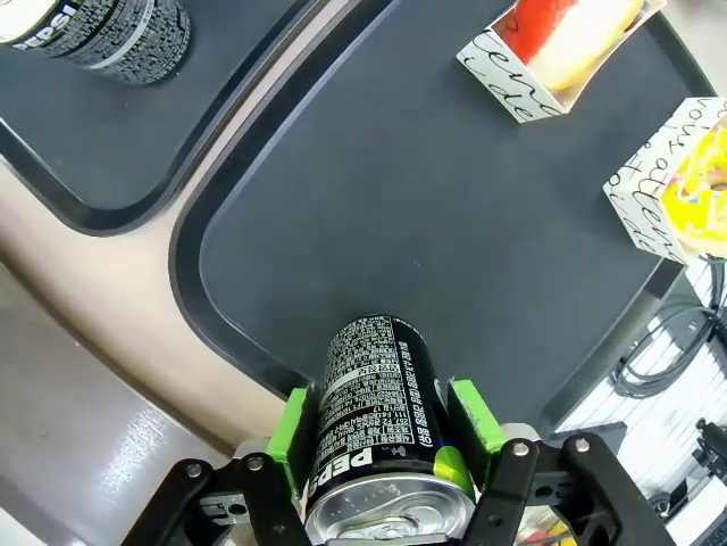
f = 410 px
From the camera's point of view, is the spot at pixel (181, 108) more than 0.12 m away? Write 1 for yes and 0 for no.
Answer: 1
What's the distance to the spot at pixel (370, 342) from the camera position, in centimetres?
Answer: 16.0 cm.
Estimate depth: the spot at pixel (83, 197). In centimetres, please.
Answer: 19.8 cm.
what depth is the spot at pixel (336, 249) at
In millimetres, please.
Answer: 220 mm.
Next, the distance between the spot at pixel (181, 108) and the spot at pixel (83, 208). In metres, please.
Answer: 0.085 m.
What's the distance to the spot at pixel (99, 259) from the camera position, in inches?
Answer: 8.4 in.
